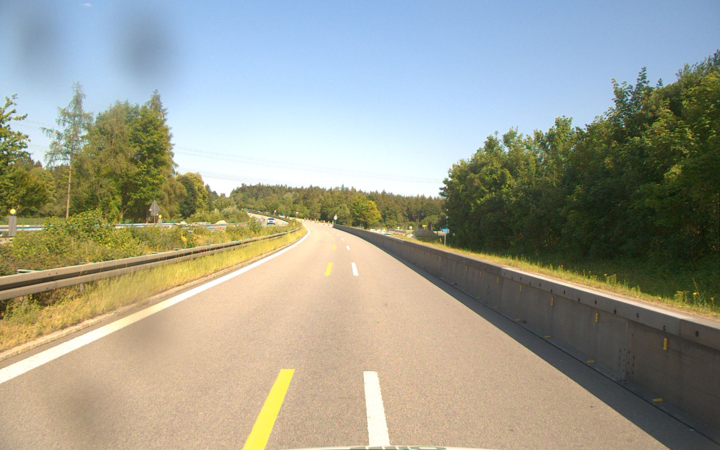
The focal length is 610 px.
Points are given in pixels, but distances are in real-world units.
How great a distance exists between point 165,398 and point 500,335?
4.80 metres

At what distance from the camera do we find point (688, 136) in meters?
22.8

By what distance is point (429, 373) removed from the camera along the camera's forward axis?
6244 millimetres

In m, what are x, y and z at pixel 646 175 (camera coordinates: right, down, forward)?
(11.45, -1.78, 24.69)

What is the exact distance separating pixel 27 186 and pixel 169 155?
30466 millimetres

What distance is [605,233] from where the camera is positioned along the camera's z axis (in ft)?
91.2

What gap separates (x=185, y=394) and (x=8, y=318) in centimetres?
406

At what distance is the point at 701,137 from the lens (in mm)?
21550

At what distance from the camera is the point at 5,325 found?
7.31 meters

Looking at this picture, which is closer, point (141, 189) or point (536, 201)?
point (536, 201)

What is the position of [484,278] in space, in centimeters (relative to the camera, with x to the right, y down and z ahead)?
(246, 113, 1253)

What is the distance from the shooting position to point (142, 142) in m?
57.4

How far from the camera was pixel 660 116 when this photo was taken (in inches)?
876

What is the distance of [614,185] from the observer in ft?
84.8

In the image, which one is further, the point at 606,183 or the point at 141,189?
the point at 141,189

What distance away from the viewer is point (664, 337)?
5.43 metres

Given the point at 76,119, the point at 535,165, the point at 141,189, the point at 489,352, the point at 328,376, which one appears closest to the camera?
the point at 328,376

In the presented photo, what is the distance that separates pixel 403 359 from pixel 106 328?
4.53 metres

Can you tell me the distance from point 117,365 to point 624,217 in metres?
25.5

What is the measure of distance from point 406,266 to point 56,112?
34.5 m

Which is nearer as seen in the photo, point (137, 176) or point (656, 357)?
point (656, 357)

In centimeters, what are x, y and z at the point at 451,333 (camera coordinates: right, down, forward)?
(120, 150, 847)

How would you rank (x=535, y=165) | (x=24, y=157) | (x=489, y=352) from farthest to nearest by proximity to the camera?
(x=535, y=165) > (x=24, y=157) > (x=489, y=352)
